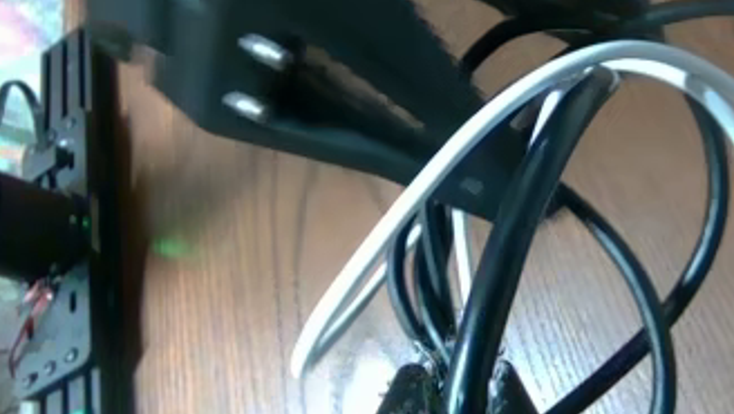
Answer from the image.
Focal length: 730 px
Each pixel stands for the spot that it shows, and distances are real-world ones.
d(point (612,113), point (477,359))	275 mm.
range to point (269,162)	460 mm.
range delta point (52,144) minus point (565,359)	237 mm.
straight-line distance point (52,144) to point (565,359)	407 mm.
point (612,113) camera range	335 mm.
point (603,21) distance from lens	163 mm.
